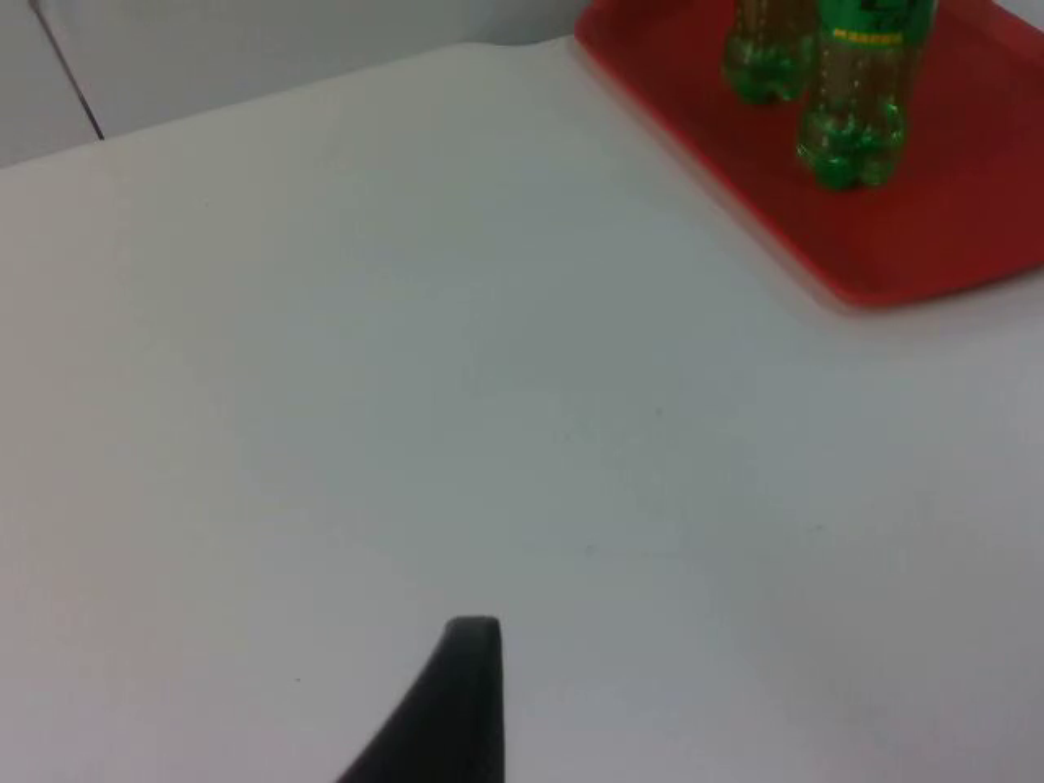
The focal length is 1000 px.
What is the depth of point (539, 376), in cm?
52.4
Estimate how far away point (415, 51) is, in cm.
73.9
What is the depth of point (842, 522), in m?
0.451
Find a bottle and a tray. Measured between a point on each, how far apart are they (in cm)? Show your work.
Bottle: pixel (849, 115), depth ≈ 56.9 cm
Tray: pixel (914, 263), depth ≈ 54.9 cm
Difference across the image ≈ 9.2 cm
Depth difference = 56.9 - 54.9 = 2.0 cm
Straight-line distance = √(difference across the image² + depth difference²) = √(9.2² + 2.0²) = 9.4 cm
